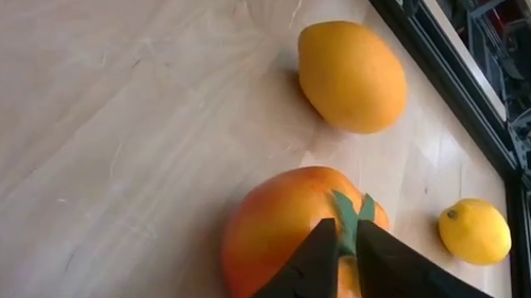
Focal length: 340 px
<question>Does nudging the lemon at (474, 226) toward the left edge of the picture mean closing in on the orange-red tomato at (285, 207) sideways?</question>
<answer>Yes.</answer>
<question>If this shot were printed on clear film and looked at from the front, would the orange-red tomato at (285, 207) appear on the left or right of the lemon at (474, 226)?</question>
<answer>Left.</answer>
